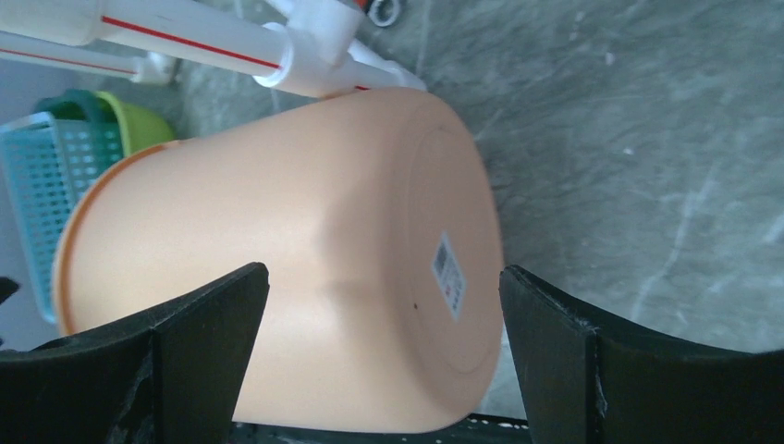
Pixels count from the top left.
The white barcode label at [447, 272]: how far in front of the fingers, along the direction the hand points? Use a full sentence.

For the fingertips to be even with the white barcode label at [447, 272], the arm must advance 1.3 in.

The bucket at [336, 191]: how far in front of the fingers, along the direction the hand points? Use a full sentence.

For the fingertips to be even with the bucket at [336, 191], the arm must advance 1.6 in.

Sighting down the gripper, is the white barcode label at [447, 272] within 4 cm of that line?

No

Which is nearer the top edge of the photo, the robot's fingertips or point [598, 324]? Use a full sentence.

The robot's fingertips are nearer the top of the photo than point [598, 324].

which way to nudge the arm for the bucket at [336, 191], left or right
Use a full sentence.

To bring the tool in line with the bucket at [336, 191], nudge it left.

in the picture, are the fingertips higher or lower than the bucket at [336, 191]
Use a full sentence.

In the picture, the fingertips appear lower than the bucket at [336, 191].

